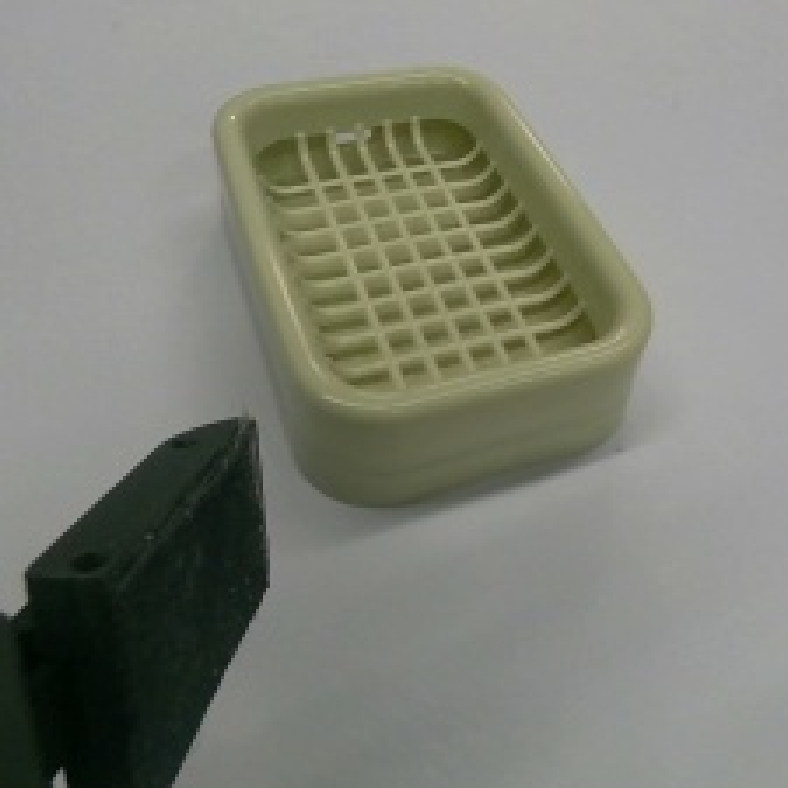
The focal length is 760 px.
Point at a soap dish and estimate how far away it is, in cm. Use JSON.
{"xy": [429, 271], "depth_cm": 20.1}
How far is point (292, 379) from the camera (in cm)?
16.1
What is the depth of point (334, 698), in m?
0.150
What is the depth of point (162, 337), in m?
0.199
